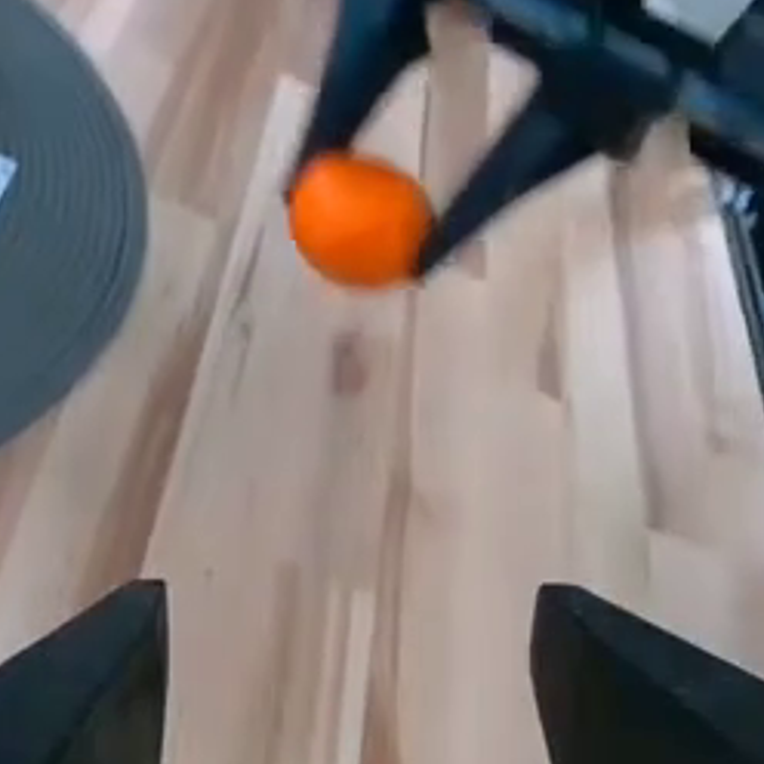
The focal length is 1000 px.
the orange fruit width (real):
4.2 centimetres.
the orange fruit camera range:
29.6 centimetres.
